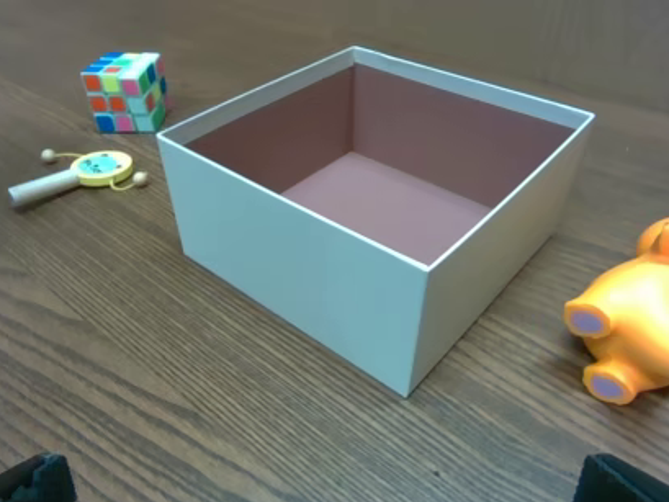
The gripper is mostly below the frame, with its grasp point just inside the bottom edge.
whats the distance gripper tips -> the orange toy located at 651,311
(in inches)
8.7 inches.

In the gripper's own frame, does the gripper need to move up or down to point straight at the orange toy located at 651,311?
Down.

